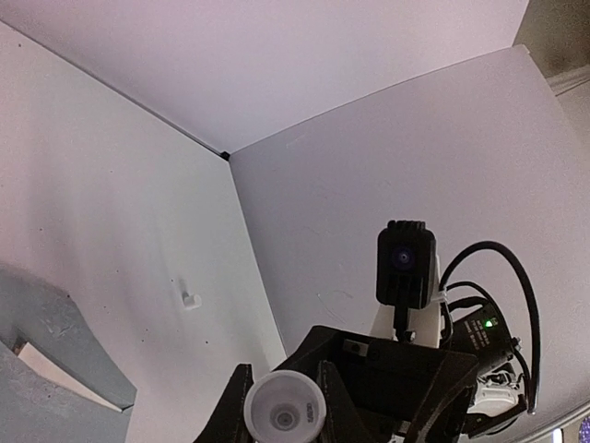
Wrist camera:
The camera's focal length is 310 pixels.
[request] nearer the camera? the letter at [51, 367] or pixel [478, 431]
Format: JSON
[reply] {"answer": "letter at [51, 367]"}
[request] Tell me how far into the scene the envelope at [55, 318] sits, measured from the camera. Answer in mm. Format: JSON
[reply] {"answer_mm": 233}
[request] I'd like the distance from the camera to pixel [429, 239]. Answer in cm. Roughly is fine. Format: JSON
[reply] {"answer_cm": 17}
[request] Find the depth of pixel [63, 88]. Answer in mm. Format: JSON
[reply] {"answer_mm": 328}
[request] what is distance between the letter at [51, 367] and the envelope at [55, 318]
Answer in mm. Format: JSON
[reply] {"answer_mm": 49}
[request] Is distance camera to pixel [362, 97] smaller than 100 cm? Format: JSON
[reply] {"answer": true}
